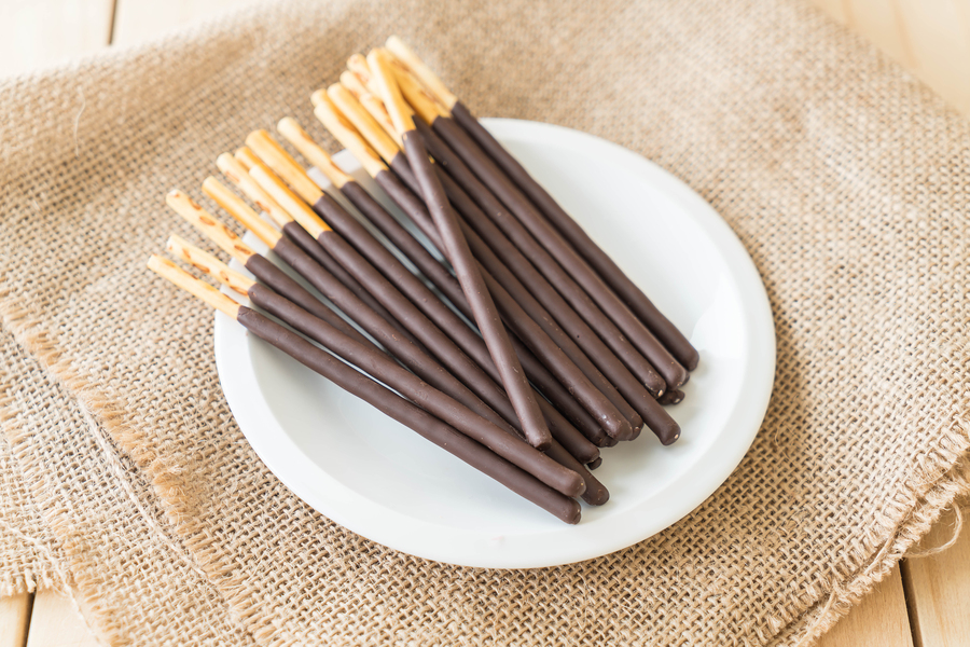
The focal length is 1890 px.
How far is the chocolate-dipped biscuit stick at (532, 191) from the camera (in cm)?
54.8
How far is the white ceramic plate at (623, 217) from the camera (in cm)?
52.8
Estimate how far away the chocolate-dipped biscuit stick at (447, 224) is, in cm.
52.9
